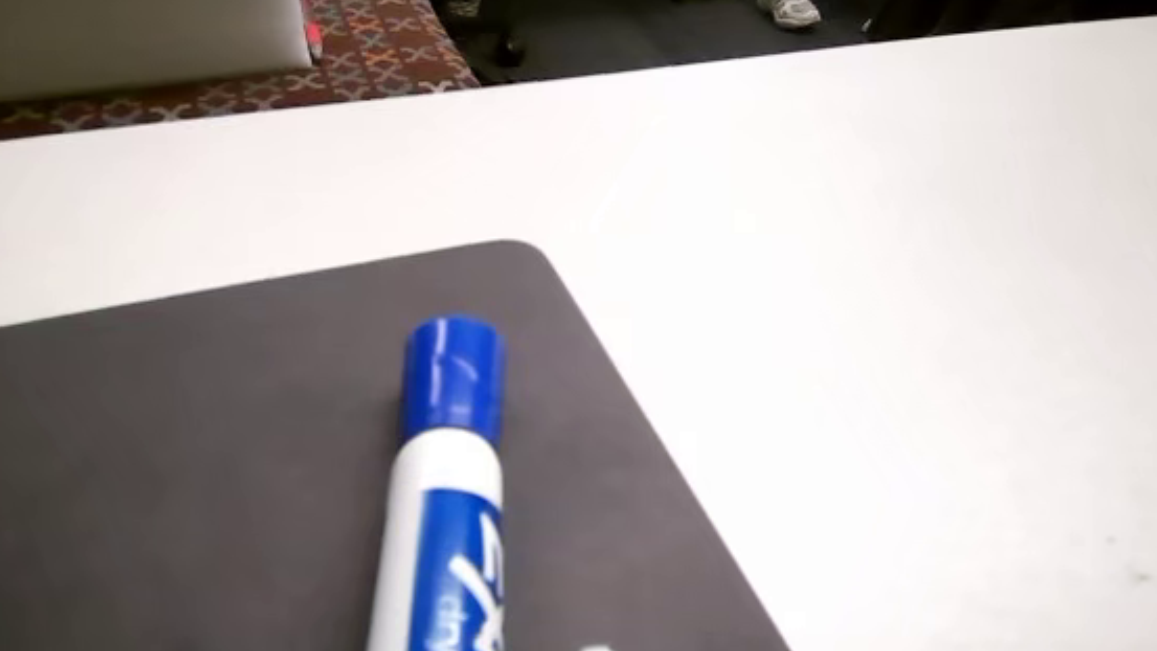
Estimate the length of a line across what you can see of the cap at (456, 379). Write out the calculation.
Actual size ≈ 1.6 cm
Edges: (405, 377), (503, 382)
Apparent size = sqrt((503 - 405)^2 + (382 - 377)^2) = 98 px
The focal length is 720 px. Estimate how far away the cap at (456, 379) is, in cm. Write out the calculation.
Depth = focal length * actual size / apparent size = 720 * 1.6 / 98 = 11.8 cm
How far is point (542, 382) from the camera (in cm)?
13.6
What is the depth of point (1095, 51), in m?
0.27
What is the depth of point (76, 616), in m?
0.10
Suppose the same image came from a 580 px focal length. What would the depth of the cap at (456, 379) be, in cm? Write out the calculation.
Depth = focal length * actual size / apparent size = 580 * 1.6 / 98 = 9.5 cm
